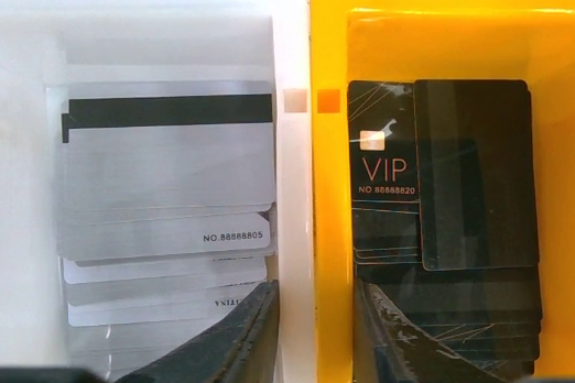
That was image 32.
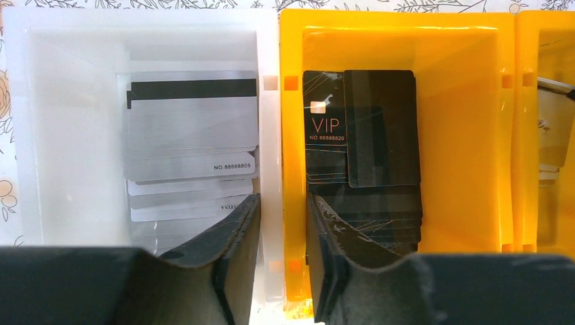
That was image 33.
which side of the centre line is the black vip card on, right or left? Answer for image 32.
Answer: right
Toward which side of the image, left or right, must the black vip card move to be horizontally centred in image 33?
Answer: left
